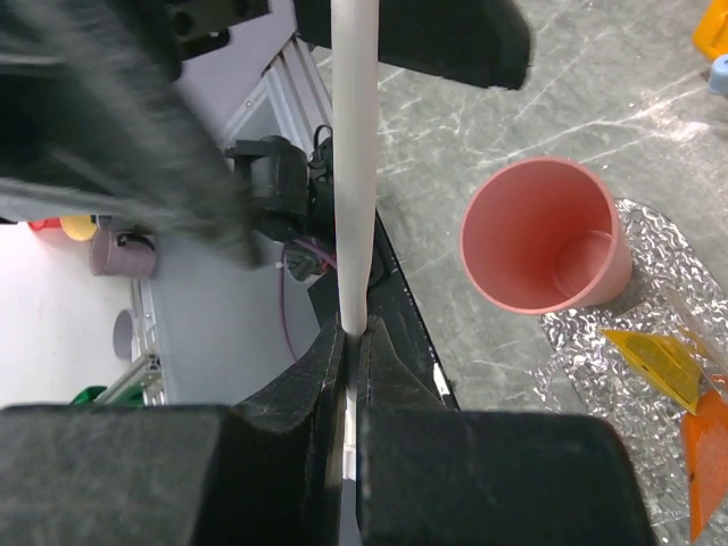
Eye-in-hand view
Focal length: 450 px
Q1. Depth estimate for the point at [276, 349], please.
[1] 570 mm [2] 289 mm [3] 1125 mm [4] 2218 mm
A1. [1]

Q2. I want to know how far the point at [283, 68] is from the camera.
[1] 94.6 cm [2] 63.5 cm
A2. [2]

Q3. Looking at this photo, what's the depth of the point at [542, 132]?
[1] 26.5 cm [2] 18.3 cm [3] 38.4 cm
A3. [3]

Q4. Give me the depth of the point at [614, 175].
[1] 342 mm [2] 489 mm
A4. [1]

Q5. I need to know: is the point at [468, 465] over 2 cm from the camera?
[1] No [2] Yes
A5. [2]

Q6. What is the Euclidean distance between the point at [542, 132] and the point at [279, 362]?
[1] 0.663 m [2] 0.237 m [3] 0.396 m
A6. [3]

